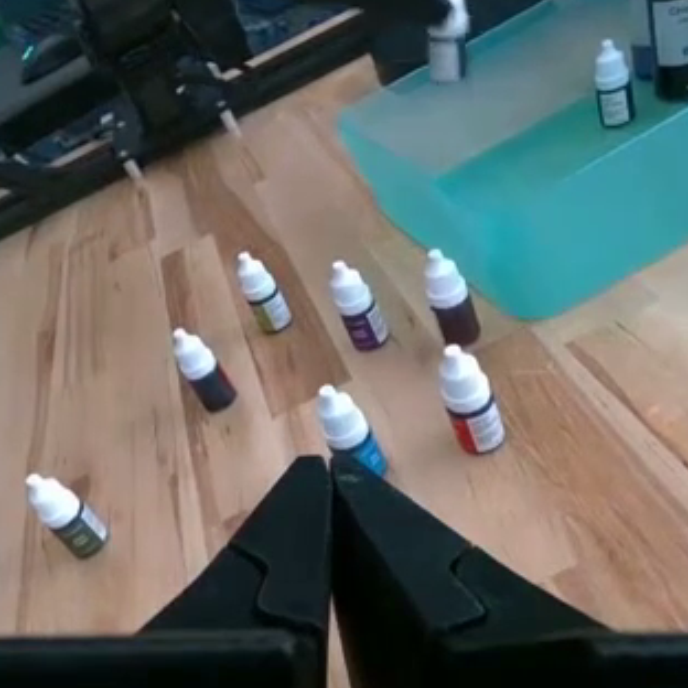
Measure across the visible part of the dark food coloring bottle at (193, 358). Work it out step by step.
Real size ≈ 4.7 cm
Opposite edges: (176, 330), (224, 407)
Apparent size = √((224 − 176)² + (407 − 330)²) = 91 px
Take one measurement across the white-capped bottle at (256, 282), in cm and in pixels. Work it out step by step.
Real size ≈ 4.8 cm
Opposite edges: (241, 252), (280, 329)
Apparent size = √((280 − 241)² + (329 − 252)²) = 86 px
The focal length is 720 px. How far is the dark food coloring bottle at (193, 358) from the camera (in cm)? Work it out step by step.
Depth = focal length × real size ÷ apparent size = 720 × 4.7 ÷ 91 = 37.2 cm
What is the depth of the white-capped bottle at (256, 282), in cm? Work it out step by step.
Depth = focal length × real size ÷ apparent size = 720 × 4.8 ÷ 86 = 40.2 cm
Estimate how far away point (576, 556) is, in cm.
23.9
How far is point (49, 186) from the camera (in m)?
0.731
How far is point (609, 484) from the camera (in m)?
0.254
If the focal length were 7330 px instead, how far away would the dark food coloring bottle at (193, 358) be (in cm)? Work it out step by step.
Depth = focal length × real size ÷ apparent size = 7330 × 4.7 ÷ 91 = 378.6 cm
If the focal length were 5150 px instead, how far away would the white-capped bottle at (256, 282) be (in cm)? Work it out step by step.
Depth = focal length × real size ÷ apparent size = 5150 × 4.8 ÷ 86 = 287.4 cm
